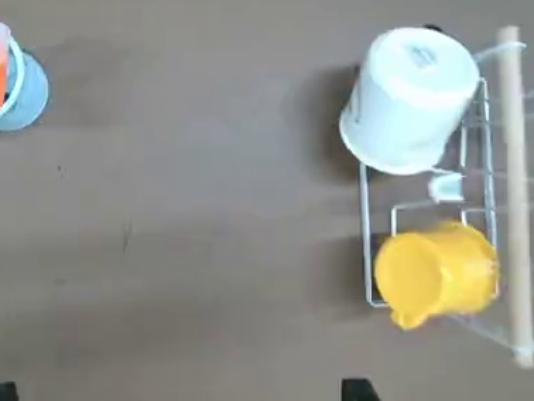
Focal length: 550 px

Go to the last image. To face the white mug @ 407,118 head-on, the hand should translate 15.5cm right and 7.9cm up.
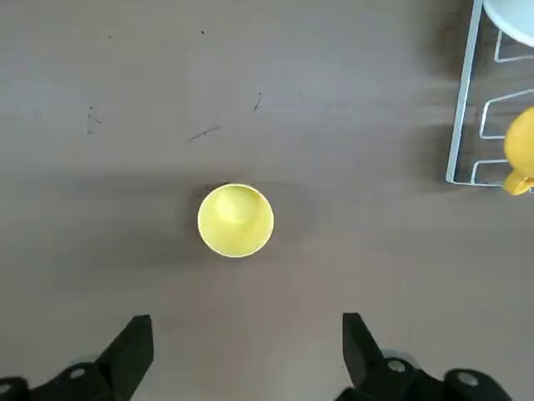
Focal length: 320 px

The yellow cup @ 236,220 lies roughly 23.1cm from the fingertips.
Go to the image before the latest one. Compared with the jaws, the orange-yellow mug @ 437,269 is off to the right.
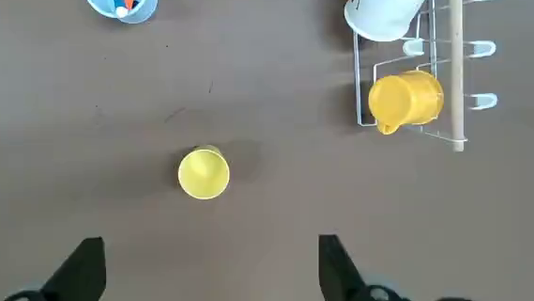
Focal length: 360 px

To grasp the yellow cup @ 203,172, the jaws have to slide left.
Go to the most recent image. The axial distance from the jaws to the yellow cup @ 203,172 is 43.2cm.
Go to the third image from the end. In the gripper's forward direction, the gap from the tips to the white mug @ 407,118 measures 27.4cm.
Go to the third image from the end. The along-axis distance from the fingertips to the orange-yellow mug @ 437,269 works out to 25.3cm.
